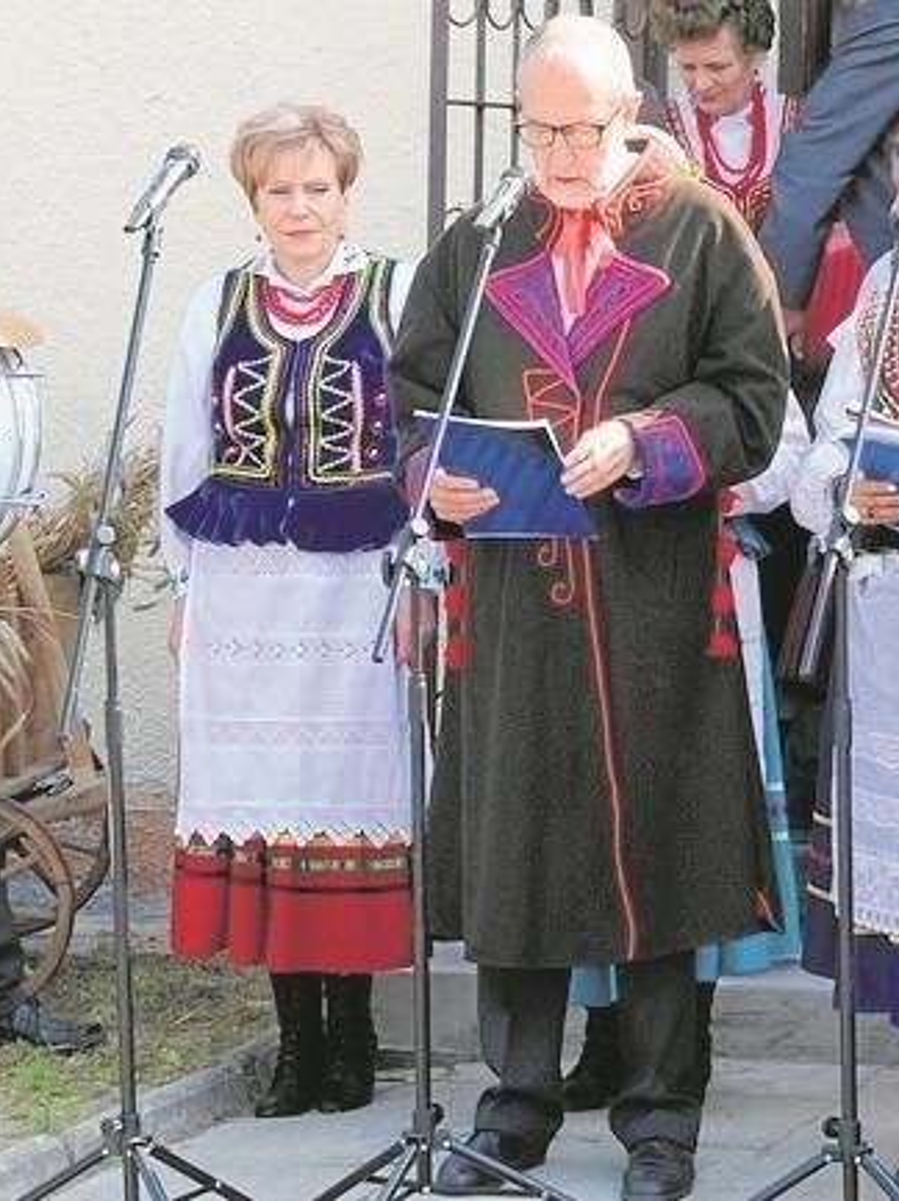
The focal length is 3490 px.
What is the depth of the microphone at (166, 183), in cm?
558.6
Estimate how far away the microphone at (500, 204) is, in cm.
548.8
